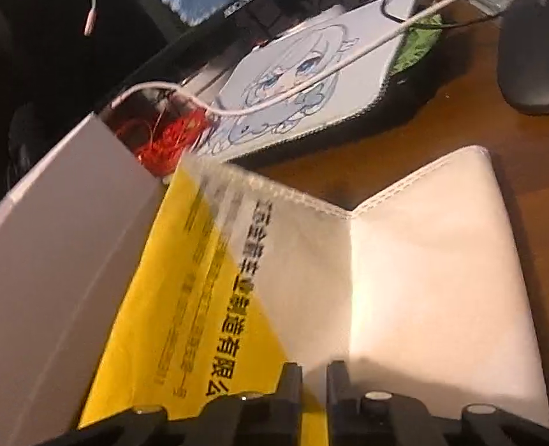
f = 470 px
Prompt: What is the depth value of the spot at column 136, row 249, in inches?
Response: 14.2 in

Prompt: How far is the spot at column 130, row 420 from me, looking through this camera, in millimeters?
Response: 82 mm

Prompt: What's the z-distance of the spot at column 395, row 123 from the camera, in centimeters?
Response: 28.1 cm

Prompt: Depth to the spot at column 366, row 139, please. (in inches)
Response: 11.4 in

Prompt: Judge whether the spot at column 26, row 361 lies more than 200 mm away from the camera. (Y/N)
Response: Y

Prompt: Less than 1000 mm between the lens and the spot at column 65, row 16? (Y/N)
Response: Y

